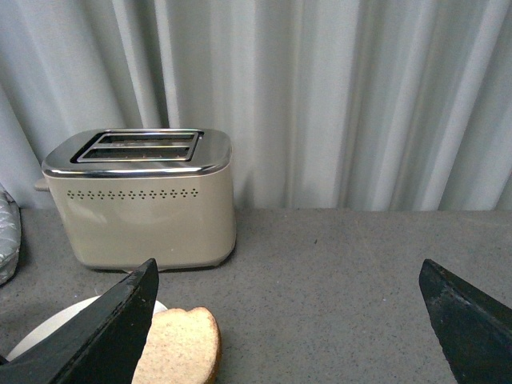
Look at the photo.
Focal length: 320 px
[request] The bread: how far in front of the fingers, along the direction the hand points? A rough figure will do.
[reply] Roughly 12 cm.
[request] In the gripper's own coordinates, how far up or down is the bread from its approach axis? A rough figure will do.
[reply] 22 cm down relative to the gripper axis.
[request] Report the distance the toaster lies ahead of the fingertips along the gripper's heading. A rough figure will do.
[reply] Looks like 28 cm.
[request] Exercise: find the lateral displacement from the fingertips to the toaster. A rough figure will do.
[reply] It's 16 cm to the left.
